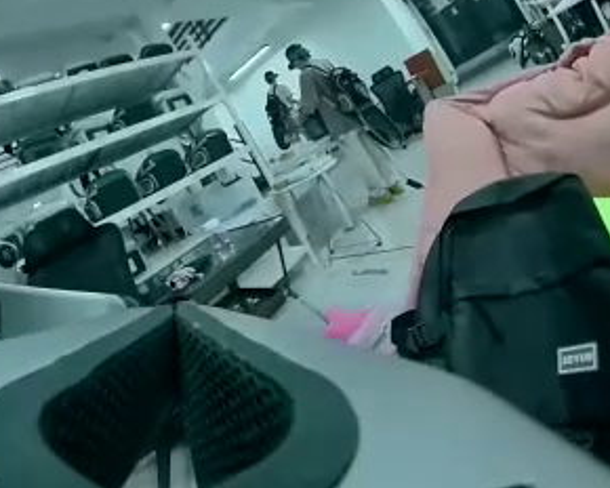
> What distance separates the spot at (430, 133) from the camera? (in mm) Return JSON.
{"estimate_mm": 665}
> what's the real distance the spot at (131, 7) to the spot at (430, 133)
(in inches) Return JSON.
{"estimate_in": 121.0}
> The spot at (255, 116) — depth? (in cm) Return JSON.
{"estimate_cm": 509.5}
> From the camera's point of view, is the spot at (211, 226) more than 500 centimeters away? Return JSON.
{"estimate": false}
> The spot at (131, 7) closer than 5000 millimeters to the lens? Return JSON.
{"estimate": true}
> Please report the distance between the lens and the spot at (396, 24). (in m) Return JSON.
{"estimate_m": 4.135}
